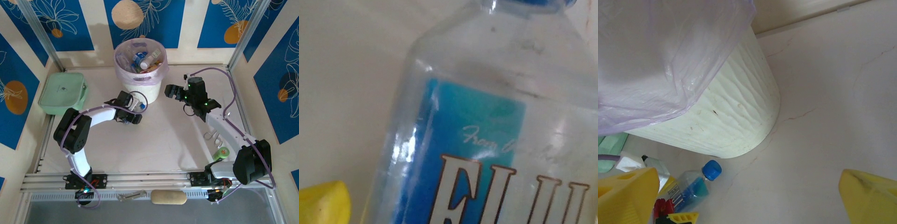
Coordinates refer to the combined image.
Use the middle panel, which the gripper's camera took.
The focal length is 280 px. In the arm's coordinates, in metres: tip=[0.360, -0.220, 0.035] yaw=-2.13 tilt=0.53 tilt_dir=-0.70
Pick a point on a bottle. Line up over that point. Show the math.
Bottle: pixel (503, 155)
Where the gripper would land: (472, 195)
Gap right in the image ≈ 0.006 m
Gap up in the image ≈ 0.017 m
Image right, in the arm's axes = (cos(yaw), sin(yaw)) = (cos(-2.13), sin(-2.13)) = (-0.531, -0.848)
Image up, in the arm's axes = (-sin(yaw), cos(yaw)) = (0.848, -0.531)
Move = gap right × image right + gap up × image up = 0.006 × (-0.531, -0.848) + 0.017 × (0.848, -0.531) = (0.011, -0.014) m
Target = tip + move = (0.360, -0.220) + (0.011, -0.014) = (0.371, -0.234) m
Distance to move = √(0.011² + (-0.014)²) = 0.018 m
Lined up before the move (within 0.02 m)? 0.018 < 0.02, so yes
